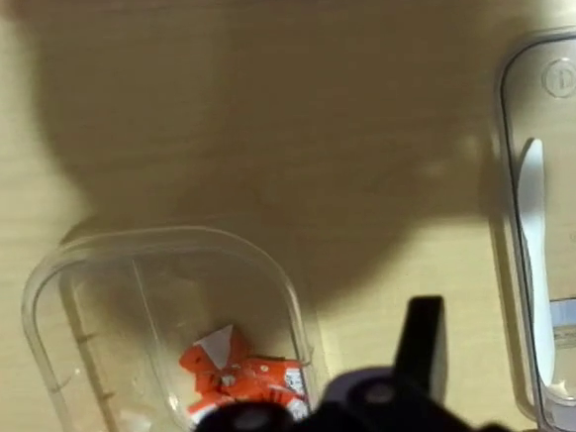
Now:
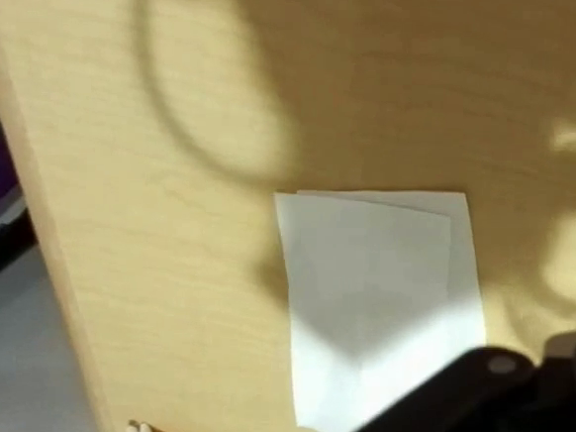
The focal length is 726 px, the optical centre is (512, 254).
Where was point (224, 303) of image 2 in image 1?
out of view
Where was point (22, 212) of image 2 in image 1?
out of view
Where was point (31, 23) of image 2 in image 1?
out of view
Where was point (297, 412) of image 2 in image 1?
out of view
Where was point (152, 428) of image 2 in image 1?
out of view
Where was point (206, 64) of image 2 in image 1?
out of view
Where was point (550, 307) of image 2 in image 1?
out of view
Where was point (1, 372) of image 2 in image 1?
out of view
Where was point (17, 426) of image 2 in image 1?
out of view
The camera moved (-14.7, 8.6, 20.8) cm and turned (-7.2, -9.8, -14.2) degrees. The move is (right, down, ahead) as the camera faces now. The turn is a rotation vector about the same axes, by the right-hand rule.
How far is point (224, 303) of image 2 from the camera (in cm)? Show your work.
In image 1: out of view, so can't triangulate
Depth by eye ≈ 39.7 cm
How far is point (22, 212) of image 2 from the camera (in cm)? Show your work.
In image 1: out of view, so can't triangulate
Depth by eye ≈ 107.9 cm
